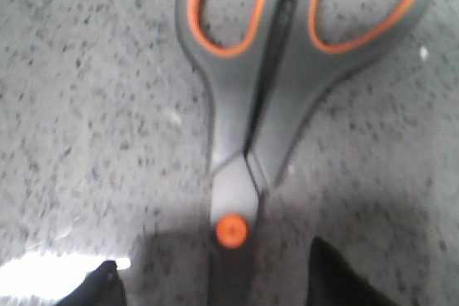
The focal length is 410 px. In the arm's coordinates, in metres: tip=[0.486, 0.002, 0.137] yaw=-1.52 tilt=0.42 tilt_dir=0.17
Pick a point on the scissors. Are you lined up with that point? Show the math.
Scissors: pixel (265, 82)
Where the gripper would land: (223, 276)
Offset right in the image ≈ 0.015 m
Offset up in the image ≈ 0.063 m
Image right, in the arm's axes = (cos(yaw), sin(yaw)) = (cos(-1.52), sin(-1.52)) = (0.051, -0.999)
Image up, in the arm's axes = (-sin(yaw), cos(yaw)) = (0.999, 0.051)
Move = offset right · image right + offset up · image up = 0.015 · (0.051, -0.999) + 0.063 · (0.999, 0.051) = (0.064, -0.012) m
Target = tip + move = (0.486, 0.002) + (0.064, -0.012) = (0.550, -0.010) m
Distance to move = √(0.064² + (-0.012)²) = 0.065 m
Lined up (within 0.02 m)? 0.065 ≥ 0.02, so no
